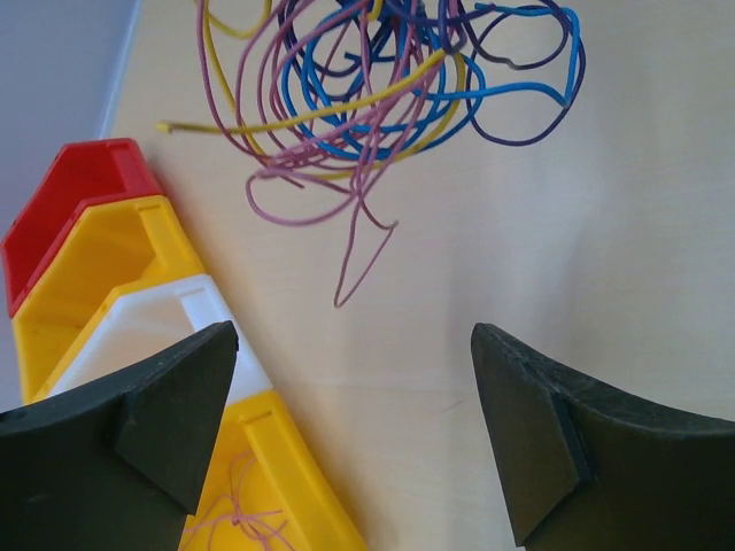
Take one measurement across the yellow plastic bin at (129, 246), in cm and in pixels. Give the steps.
Actual span: about 18.4 cm
Edges: (16, 341), (175, 216)
Span in pixels = sqrt((175 - 16)^2 + (341 - 216)^2) = 202 px
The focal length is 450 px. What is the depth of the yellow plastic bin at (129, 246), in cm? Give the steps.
Distance from the camera = focal length * actual span / span in pixels = 450 * 18.4 / 202 = 41.0 cm
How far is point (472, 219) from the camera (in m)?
0.28
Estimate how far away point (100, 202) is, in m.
0.40
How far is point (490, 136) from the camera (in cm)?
28.3
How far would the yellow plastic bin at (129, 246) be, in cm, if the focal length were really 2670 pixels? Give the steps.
Distance from the camera = focal length * actual span / span in pixels = 2670 * 18.4 / 202 = 243.2 cm
